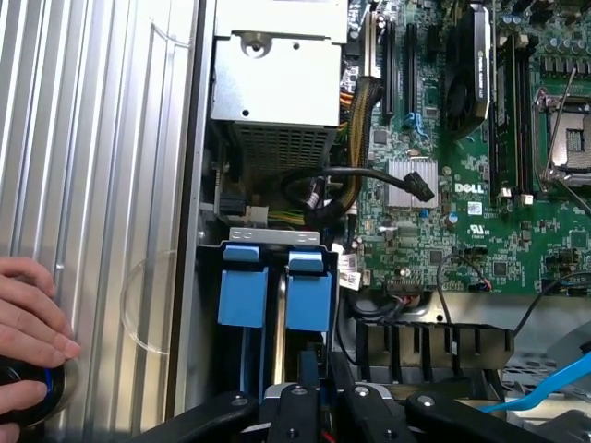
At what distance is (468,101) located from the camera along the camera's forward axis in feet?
0.904

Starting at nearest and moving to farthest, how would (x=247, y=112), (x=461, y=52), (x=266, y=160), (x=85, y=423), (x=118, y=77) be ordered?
(x=247, y=112), (x=266, y=160), (x=461, y=52), (x=85, y=423), (x=118, y=77)

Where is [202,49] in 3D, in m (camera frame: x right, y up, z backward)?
(-0.044, 0.085, -0.174)

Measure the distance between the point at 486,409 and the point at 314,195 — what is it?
20.1 centimetres

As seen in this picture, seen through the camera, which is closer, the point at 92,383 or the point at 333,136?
the point at 333,136

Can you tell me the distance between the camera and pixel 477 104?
26.3 centimetres

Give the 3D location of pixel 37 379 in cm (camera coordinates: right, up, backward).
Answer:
(-19.9, -11.9, -27.8)

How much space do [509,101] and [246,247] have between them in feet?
0.902

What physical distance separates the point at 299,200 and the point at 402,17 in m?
0.204

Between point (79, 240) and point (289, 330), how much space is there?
9.93 inches

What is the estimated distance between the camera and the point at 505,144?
12.26 inches

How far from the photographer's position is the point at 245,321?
17.3 centimetres

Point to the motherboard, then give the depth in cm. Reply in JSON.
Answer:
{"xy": [462, 185], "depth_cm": 32.7}

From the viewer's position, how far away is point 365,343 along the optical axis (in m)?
0.235

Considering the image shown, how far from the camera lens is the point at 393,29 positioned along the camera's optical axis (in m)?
0.332

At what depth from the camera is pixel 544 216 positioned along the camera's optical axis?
1.071ft

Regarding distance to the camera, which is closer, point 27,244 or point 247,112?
point 247,112

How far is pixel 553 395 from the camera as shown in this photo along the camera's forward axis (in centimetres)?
23.9
